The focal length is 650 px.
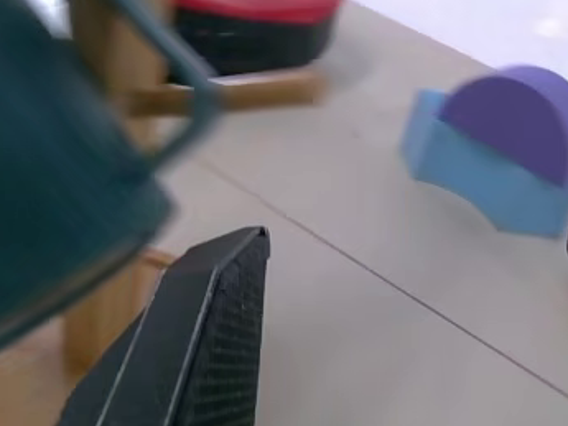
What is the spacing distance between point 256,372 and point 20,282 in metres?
0.070

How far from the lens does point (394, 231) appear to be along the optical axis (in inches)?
15.70

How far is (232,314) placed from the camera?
0.079 m

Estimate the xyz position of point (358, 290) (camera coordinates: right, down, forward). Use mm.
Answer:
(40, 41, 346)

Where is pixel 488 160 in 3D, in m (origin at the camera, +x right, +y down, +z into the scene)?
(0.130, -0.034, 0.402)

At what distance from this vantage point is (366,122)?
1.690 ft

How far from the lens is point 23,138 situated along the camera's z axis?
142 mm

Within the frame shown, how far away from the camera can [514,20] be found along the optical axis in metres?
0.621

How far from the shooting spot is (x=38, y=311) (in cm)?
14.4

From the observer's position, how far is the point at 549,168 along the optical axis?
0.381m

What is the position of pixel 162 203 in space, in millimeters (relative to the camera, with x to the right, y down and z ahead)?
(-29, -2, 160)

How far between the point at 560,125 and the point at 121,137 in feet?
0.968

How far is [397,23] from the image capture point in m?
0.712

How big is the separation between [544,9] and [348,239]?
37.3 centimetres

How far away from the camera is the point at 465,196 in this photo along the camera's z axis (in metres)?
0.425

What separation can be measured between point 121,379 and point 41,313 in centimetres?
8.7

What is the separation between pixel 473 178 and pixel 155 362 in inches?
14.80

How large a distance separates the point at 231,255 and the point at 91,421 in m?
0.027
